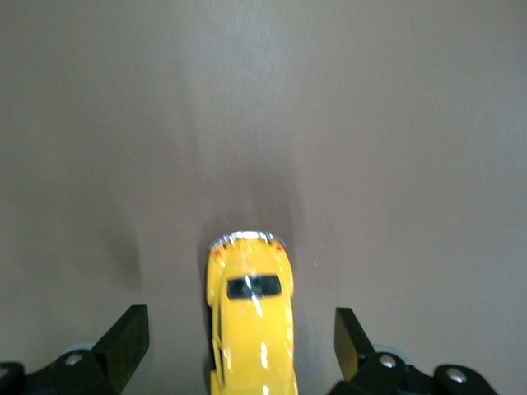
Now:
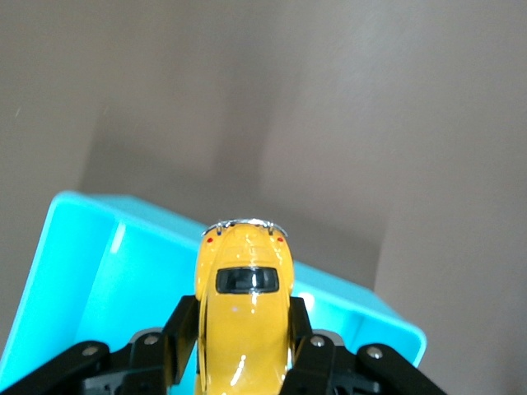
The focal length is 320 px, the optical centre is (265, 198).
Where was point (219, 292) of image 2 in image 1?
moved
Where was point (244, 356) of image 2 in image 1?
moved
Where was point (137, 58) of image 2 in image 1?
out of view
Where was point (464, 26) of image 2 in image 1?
[348, 29]
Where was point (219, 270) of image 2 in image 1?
moved
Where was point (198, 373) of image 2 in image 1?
moved
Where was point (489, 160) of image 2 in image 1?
[460, 217]
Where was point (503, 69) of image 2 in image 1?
[428, 77]
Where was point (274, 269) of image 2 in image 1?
moved
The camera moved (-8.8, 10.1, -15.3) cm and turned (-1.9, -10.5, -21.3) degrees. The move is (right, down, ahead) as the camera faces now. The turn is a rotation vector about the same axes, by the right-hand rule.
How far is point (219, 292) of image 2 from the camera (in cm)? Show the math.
In image 1: it moved, so can't triangulate
Depth ≈ 13.4 cm
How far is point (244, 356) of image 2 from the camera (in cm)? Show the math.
In image 1: it moved, so can't triangulate
Depth ≈ 13.0 cm
